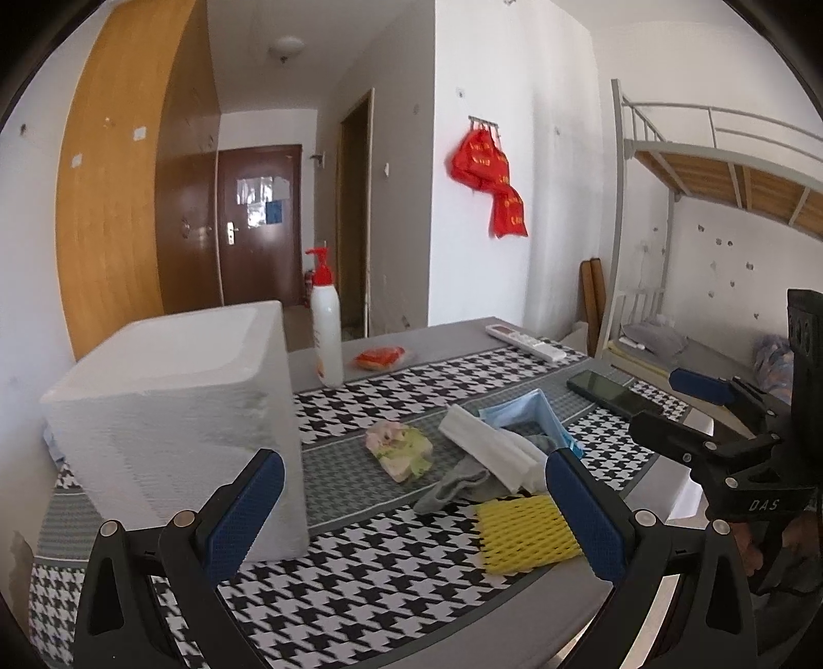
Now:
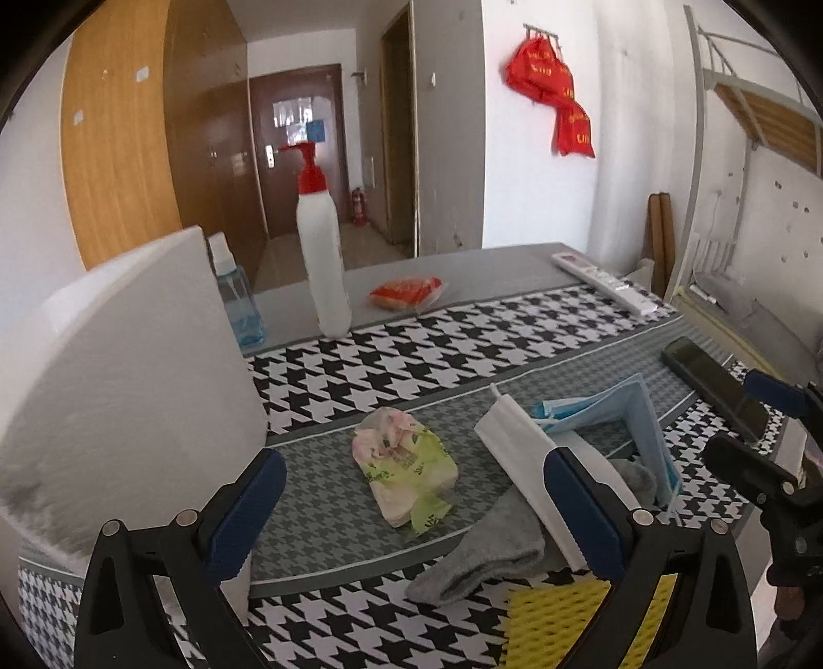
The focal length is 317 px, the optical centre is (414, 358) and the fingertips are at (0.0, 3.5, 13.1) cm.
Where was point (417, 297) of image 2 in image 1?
[389, 360]
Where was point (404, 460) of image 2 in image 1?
[399, 446]
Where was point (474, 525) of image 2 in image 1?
[447, 473]
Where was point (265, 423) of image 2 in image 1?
[299, 437]
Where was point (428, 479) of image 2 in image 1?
[416, 449]
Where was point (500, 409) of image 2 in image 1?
[454, 413]
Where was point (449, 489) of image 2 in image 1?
[429, 454]
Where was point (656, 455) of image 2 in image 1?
[557, 433]
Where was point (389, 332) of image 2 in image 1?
[372, 384]
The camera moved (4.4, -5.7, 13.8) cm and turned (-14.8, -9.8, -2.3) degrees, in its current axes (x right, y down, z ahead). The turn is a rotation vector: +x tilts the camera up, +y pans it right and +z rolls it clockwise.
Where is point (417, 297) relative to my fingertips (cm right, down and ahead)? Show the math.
Same point in image 1: (389, 360)
Lens distortion: small
With the camera's turn undone = (389, 360) rotated by (14.8, 9.8, 2.3) degrees = (445, 276)
Shift in x = 445 − 417 = 28 px
Pixels from centre = 445 − 414 = 31 px
Depth = (focal length × move right − pixels from centre × move ahead) ÷ shift = (317 × 4.4 − 31 × 13.8) ÷ 28 = (1394.8 − 427.8) ÷ 28 = 967 ÷ 28 = 34.5 cm
Right of the camera = (x − centre x) × depth ÷ focal length = (417 − 414) × 34.5 ÷ 317 = 0.3 cm
Down from the camera = (y − centre y) × depth ÷ focal length = (297 − 358) × 34.5 ÷ 317 = -6.6 cm
Offset = (right, down, depth) − fingertips = (0.3, -6.6, 34.5) − (0.0, 3.5, 13.1) = (0.3, -10.1, 21.4) cm
Between the fingers? no
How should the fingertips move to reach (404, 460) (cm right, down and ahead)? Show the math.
Same point in image 1: (399, 446)
Lens distortion: small
With the camera's turn undone = (399, 446) rotated by (14.8, 9.8, 2.3) degrees = (451, 362)
Shift in y = 362 − 460 = -98 px
Pixels from centre = 362 − 358 = 4 px
Depth = (focal length × move down − pixels from centre × move ahead) ÷ shift = (317 × (-5.7) − 4 × 13.8) ÷ (-98) = (-1806.9 − 55.2) ÷ (-98) = -1862.1 ÷ (-98) = 19.0 cm
Right of the camera ≈ -0.6 cm
Down from the camera ≈ 6.4 cm
Offset = (right, down, depth) − fingertips = (-0.6, 6.4, 19.0) − (0.0, 3.5, 13.1) = (-0.6, 2.9, 5.9) cm
Between the fingers? no
